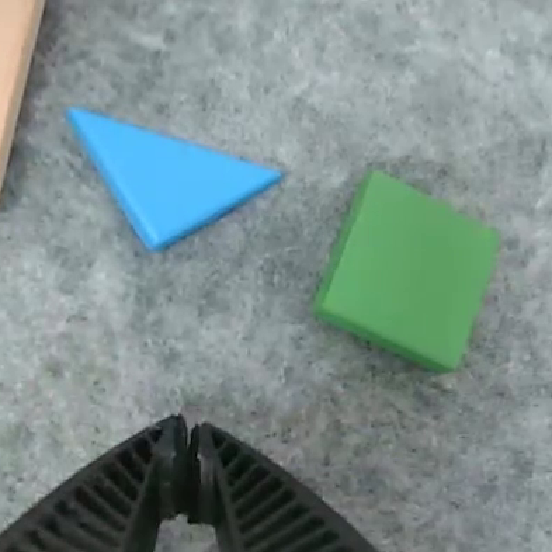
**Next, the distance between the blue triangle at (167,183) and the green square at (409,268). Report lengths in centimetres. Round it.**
6 cm.

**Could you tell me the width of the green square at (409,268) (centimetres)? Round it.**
4 cm.

